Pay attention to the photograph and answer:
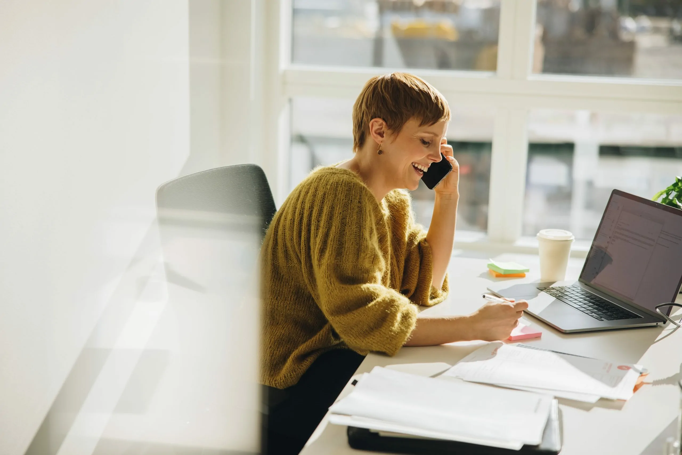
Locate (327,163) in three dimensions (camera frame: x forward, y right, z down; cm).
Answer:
(274, -6, -27)

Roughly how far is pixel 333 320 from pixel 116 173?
767 mm

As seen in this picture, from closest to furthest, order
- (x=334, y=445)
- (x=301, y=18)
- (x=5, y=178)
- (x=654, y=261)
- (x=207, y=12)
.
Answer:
(x=334, y=445)
(x=5, y=178)
(x=654, y=261)
(x=207, y=12)
(x=301, y=18)

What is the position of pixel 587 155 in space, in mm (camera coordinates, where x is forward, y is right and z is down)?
(2512, 952, -276)

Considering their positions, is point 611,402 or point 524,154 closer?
point 611,402

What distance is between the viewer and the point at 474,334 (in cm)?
125

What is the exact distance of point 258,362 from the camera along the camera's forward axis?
1.38 meters

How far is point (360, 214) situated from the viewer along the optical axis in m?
1.27

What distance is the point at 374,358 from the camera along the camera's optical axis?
1186 mm

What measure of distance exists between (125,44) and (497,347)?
118 cm

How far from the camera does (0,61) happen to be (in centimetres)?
122

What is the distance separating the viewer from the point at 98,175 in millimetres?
1566

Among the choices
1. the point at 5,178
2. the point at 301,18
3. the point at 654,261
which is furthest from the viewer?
the point at 301,18

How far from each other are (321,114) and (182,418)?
130 centimetres

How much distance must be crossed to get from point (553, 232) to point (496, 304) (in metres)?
0.58

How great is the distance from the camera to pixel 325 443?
91 cm

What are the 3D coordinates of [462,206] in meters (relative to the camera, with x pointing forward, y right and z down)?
(2.62, 0.49, -0.09)

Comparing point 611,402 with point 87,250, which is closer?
point 611,402

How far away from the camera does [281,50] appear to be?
2.58m

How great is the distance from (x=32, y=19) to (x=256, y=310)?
0.77m

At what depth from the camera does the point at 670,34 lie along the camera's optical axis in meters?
2.37

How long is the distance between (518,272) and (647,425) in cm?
84
